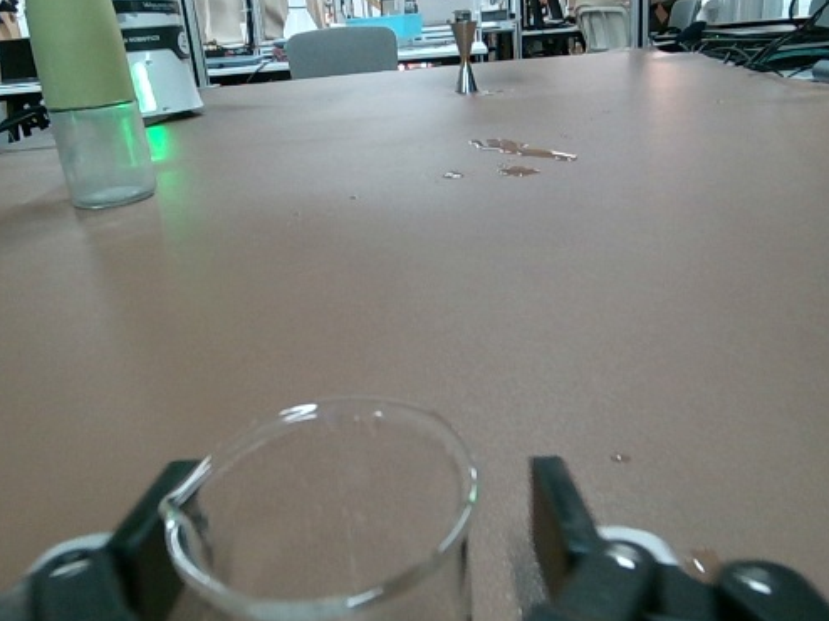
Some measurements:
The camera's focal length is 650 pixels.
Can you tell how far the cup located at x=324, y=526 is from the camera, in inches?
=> ~6.2 in
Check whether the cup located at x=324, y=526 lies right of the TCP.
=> no
